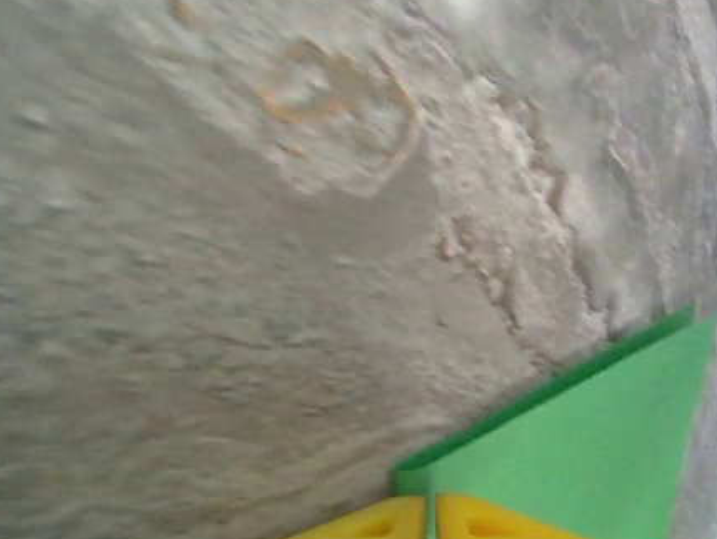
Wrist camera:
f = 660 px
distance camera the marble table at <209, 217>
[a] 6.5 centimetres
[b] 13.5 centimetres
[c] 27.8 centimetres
a
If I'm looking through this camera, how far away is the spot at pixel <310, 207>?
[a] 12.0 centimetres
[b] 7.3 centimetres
b
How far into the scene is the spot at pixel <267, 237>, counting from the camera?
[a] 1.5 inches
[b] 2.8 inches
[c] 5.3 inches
b
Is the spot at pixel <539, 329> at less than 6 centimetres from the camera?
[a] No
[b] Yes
a
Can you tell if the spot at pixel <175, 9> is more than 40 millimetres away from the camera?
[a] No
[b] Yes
b
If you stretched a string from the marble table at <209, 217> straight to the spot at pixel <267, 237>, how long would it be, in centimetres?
0.7 centimetres
